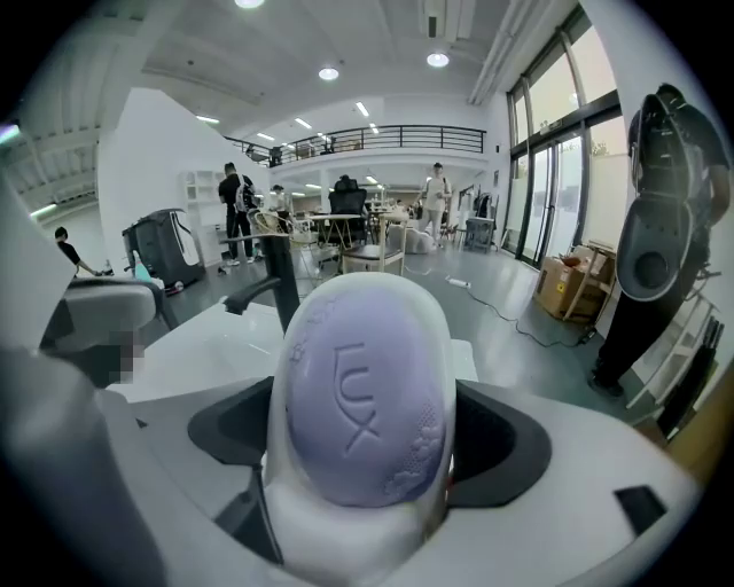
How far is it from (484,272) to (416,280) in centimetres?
116.8

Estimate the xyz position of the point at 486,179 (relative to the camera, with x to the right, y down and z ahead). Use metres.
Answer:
(3.354, -3.206, 3.676)

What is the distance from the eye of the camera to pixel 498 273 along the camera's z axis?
6.913 ft

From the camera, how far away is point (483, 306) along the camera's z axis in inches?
51.74

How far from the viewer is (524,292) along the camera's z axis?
5.100ft

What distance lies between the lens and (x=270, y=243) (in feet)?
0.714

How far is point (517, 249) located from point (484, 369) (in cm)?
375.7

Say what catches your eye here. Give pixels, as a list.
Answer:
- soap [362, 394]

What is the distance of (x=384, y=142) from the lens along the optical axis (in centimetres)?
424.0

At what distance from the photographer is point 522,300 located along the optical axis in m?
1.387

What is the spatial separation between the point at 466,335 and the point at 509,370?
0.347 m

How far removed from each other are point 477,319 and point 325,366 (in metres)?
1.397

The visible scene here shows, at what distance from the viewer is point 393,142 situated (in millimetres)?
4213

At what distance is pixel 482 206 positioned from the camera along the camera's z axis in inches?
145.86

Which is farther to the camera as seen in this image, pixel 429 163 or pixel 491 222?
pixel 429 163

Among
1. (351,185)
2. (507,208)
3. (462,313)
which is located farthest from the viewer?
(507,208)

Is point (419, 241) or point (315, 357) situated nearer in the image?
point (315, 357)

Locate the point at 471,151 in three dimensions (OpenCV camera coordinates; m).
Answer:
(2.964, -3.989, 3.542)
